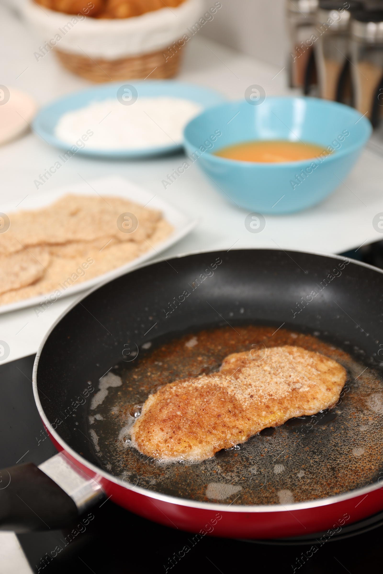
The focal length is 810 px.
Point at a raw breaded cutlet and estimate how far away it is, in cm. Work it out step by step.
Position in the image: (236, 402)
Opposite edges: (131, 438), (343, 367)
Apparent size = √((343 - 131)² + (438 - 367)²) = 224 px
Actual size ≈ 14.7 cm
Distance from the camera = focal length · actual size / apparent size = 810 · 14.7 / 224 = 53.2 cm
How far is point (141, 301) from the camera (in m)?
0.61
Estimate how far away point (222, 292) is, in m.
0.61
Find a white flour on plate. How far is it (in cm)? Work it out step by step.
Position in the image: (128, 123)
Opposite edges: (55, 130), (199, 112)
Apparent size = √((199 - 55)² + (130 - 112)²) = 145 px
Actual size ≈ 14.1 cm
Distance from the camera = focal length · actual size / apparent size = 810 · 14.1 / 145 = 78.8 cm
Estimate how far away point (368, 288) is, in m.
0.59
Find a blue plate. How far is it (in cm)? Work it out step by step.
Position in the image: (109, 92)
Opposite edges: (32, 126), (222, 95)
Apparent size = √((222 - 32)² + (126 - 95)²) = 193 px
Actual size ≈ 19.7 cm
Distance from the camera = focal length · actual size / apparent size = 810 · 19.7 / 193 = 82.7 cm
